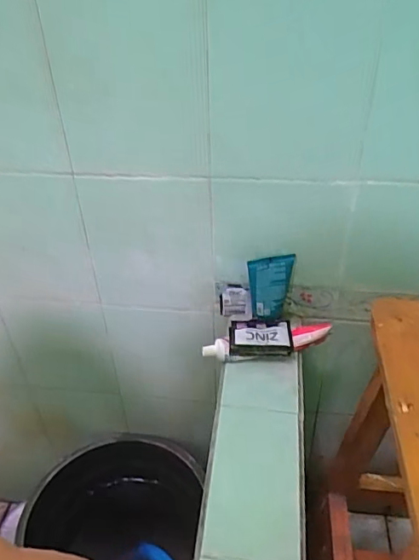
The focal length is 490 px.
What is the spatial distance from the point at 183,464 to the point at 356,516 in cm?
46.3

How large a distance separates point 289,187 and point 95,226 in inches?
12.71

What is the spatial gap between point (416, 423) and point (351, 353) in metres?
0.443

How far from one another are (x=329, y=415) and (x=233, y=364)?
1.096ft

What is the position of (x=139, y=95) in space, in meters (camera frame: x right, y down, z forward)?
(-0.112, -0.293, 0.783)

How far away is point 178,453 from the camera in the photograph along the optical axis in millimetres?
1066

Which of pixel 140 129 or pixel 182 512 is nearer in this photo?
pixel 140 129

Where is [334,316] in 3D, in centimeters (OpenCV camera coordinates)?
(20.5, 6.0, 80.7)

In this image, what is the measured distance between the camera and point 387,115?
64.6 cm

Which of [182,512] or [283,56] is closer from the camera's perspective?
[283,56]

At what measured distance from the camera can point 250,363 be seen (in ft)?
2.408

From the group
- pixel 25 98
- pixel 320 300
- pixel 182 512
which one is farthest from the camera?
pixel 182 512

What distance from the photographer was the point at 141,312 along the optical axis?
0.873m

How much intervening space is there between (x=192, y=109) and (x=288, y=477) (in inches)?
21.83

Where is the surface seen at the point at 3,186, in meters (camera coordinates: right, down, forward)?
(-0.326, -0.148, 0.774)

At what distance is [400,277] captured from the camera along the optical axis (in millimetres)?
743

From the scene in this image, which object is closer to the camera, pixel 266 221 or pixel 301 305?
pixel 266 221

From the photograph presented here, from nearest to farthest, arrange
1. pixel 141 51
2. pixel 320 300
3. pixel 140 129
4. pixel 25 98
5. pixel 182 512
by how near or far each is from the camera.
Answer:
pixel 141 51, pixel 25 98, pixel 320 300, pixel 140 129, pixel 182 512

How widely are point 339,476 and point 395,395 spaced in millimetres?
305

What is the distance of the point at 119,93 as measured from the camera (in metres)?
0.806

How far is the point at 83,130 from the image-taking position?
101.2 cm

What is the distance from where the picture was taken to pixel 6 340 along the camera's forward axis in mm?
1010

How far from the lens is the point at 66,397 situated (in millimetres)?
1079
